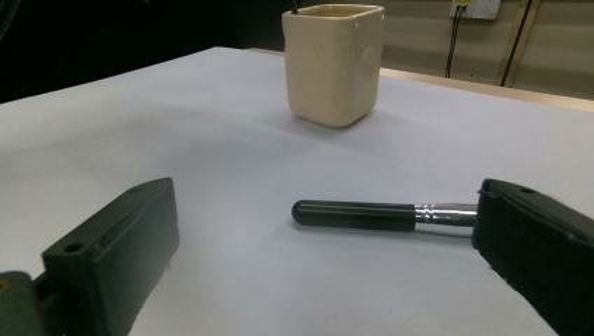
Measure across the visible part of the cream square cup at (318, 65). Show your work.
Actual size ~ 9.4 cm
Opposite edges: (286, 65), (378, 65)
Size in the image = 378 - 286 = 92 px
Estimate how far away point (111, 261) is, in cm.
6.0
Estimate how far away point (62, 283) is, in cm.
5.5
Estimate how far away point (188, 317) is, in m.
0.159
